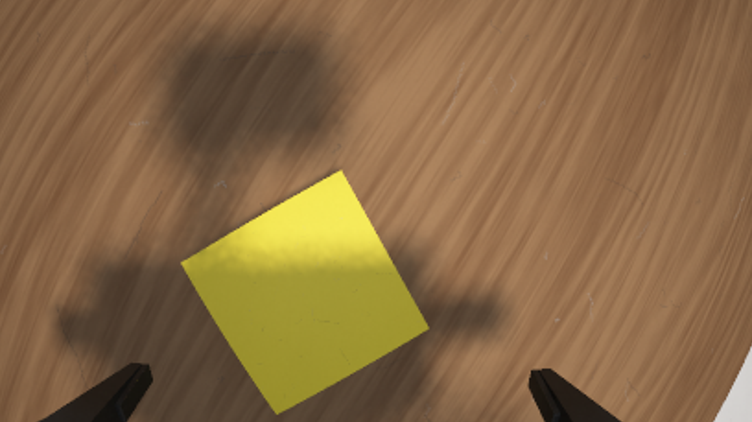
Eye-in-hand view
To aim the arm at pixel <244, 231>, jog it 3 centimeters to the left and 3 centimeters up.
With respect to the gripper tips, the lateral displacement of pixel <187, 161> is 6 centimeters to the left.
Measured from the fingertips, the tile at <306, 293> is 4 centimeters away.
